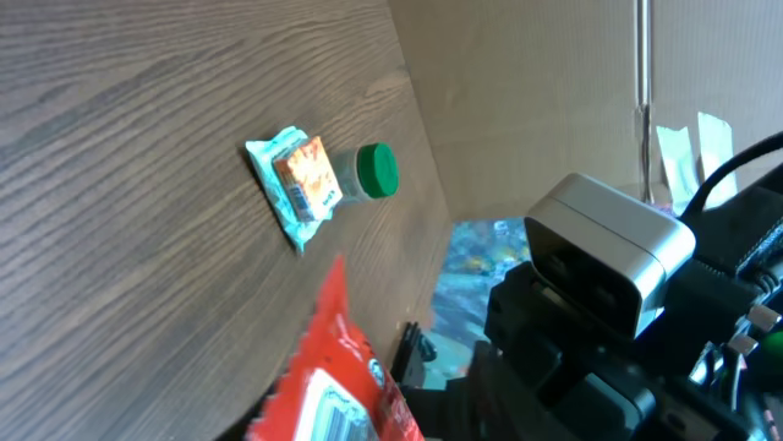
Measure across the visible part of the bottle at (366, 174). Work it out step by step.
True size ≈ 6.2 cm
Endpoints: (360, 148), (373, 199)
Size in the image = √((373 − 360)² + (199 − 148)²) = 53 px
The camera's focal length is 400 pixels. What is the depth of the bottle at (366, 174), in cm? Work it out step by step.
Distance from the camera = focal length × true size ÷ size in the image = 400 × 6.2 ÷ 53 = 46.8 cm
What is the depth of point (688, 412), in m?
0.14
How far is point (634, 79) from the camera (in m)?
0.73
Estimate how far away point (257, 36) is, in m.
0.42
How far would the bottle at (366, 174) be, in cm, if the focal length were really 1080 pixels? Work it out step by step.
Distance from the camera = focal length × true size ÷ size in the image = 1080 × 6.2 ÷ 53 = 126.3 cm
